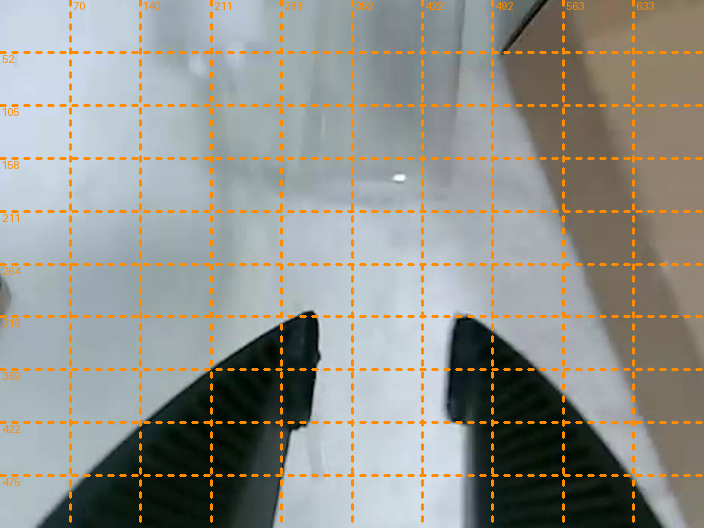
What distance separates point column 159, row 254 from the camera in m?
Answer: It's roughly 0.198 m from the lens.
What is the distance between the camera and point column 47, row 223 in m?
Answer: Maybe 0.196 m.
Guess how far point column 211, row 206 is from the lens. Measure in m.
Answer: Around 0.200 m.
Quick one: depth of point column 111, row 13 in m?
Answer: That's 0.200 m.
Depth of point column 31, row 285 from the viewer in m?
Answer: 0.195 m from the camera.
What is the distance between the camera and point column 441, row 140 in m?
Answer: 0.206 m or so.
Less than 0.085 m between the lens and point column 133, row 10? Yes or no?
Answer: no
